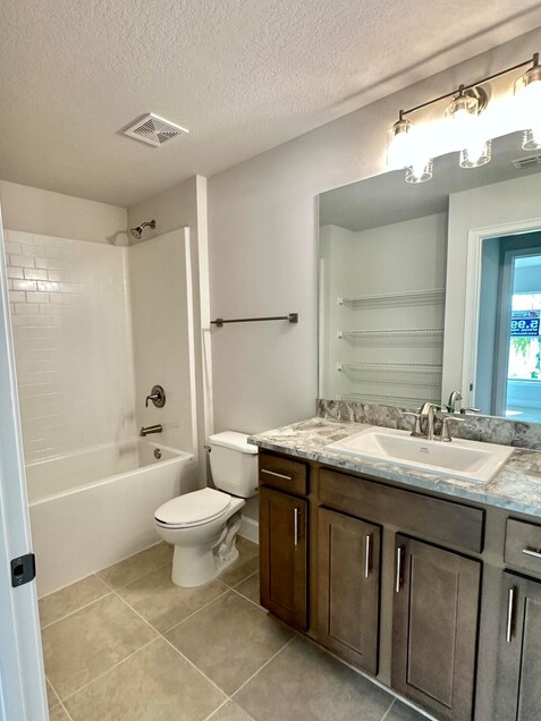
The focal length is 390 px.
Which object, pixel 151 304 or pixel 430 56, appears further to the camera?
pixel 151 304

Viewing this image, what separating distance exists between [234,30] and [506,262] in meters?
1.27

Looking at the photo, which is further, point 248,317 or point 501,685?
point 248,317

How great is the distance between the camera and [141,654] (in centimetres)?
153

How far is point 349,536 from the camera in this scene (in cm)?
141

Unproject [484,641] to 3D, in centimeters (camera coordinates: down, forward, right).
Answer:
(82, 115, 61)

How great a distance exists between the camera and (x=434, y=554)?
123 cm

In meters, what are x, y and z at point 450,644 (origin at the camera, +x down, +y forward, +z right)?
(0.87, 1.20, 0.54)

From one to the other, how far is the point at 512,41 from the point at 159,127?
1427mm

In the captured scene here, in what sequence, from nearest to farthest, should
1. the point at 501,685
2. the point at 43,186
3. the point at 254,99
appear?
the point at 501,685 → the point at 254,99 → the point at 43,186

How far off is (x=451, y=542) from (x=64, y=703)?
4.91ft

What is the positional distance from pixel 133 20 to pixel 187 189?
129 cm

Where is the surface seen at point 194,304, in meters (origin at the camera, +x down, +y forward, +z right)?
(-0.37, 2.62, -0.53)

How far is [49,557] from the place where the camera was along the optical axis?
192cm

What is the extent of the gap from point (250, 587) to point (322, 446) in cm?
102

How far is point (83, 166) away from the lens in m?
2.25

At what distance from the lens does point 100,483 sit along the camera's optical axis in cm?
214

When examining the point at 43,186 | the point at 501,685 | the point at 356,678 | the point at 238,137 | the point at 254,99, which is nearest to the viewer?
the point at 501,685

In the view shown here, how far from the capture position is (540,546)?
106 centimetres

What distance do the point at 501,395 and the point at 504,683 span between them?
0.93m

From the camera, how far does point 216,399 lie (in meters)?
2.63

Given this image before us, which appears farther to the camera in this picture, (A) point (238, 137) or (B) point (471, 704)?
(A) point (238, 137)

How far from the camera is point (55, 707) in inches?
50.4
